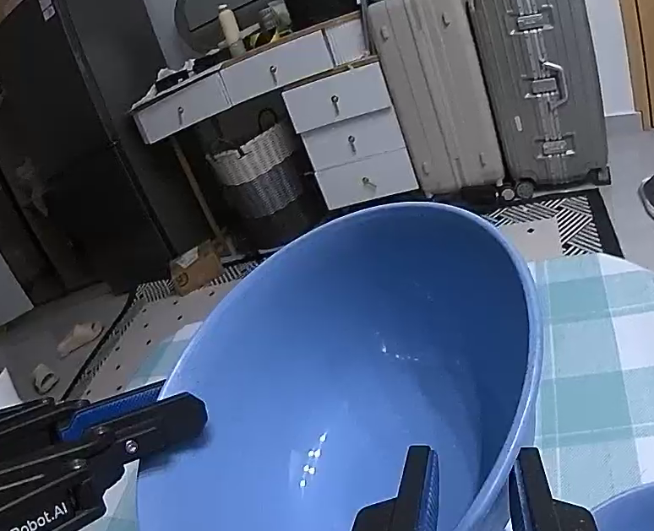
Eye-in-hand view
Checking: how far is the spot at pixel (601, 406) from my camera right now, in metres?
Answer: The spot at pixel (601, 406) sits 0.41 meters from the camera.
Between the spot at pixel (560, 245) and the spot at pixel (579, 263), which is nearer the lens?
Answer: In the comparison between the spot at pixel (579, 263) and the spot at pixel (560, 245), the closer to the camera is the spot at pixel (579, 263).
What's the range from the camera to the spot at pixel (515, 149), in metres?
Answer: The spot at pixel (515, 149) has a depth from the camera of 1.79 meters.
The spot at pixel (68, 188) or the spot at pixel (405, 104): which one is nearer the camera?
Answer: Comparing the spot at pixel (68, 188) with the spot at pixel (405, 104), the nearer to the camera is the spot at pixel (405, 104).
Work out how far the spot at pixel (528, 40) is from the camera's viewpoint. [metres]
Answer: The spot at pixel (528, 40) is at a depth of 1.54 meters.
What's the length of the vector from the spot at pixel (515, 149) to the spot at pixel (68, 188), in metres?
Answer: Between the spot at pixel (515, 149) and the spot at pixel (68, 188), the distance is 2.14 meters.
